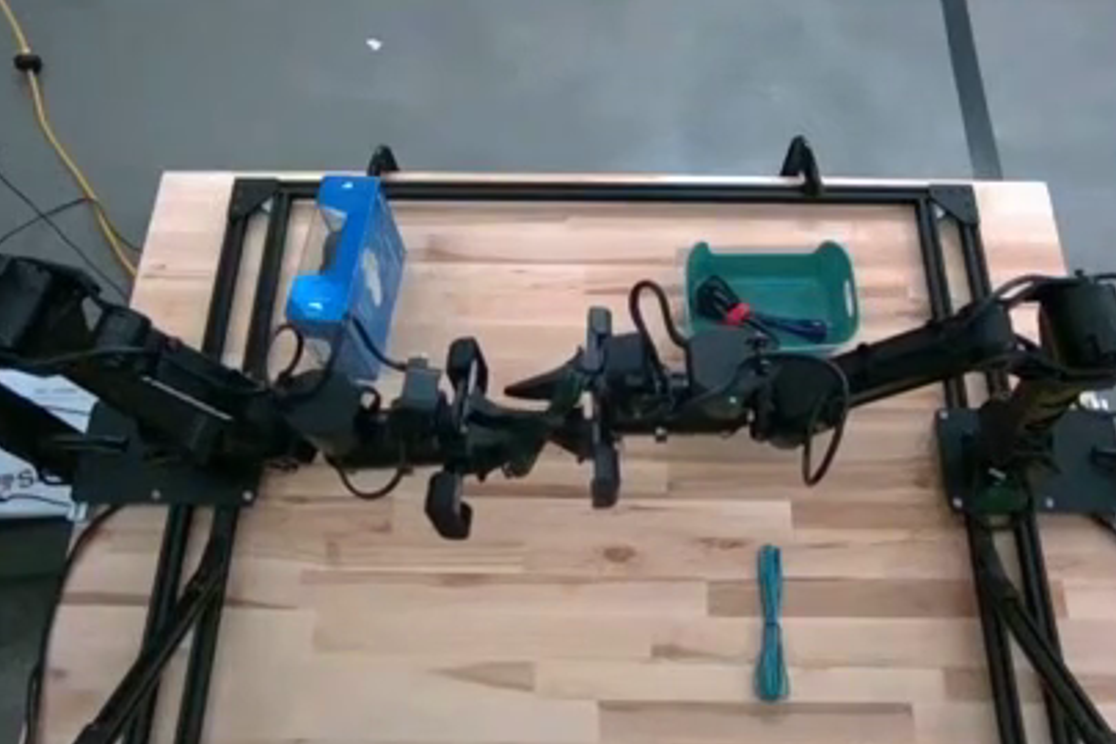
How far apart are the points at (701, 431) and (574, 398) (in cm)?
12.1
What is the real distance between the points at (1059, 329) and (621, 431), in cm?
36.4
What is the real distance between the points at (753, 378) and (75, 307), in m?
0.56
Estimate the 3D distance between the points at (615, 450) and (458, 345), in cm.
20.2
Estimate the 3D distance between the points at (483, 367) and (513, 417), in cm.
12.2
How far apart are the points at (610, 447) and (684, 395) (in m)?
0.09
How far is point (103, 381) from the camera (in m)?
0.78
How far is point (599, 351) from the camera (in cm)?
79.2
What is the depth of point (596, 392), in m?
0.79
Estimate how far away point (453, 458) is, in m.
0.78
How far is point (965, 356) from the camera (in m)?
0.69
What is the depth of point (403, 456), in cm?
79.3
